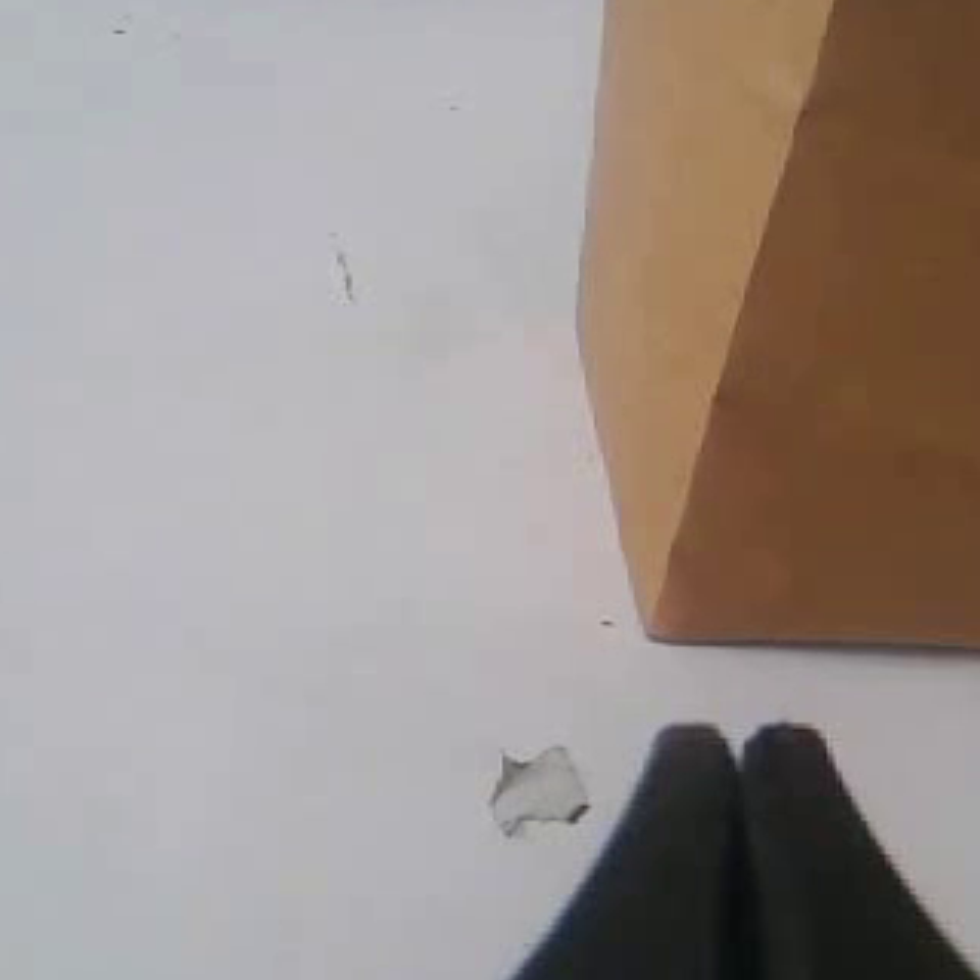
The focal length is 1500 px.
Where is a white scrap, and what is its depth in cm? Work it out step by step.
Location: (540, 794)
Edge pixels: (490, 801), (583, 779)
Span in the image = √((583 − 490)² + (801 − 779)²) = 96 px
Actual span ≈ 2.0 cm
Depth = focal length × actual span / span in the image = 1500 × 2.0 / 96 = 31.2 cm
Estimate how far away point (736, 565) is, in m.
0.34
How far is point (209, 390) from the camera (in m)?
0.40
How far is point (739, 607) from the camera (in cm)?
34.9
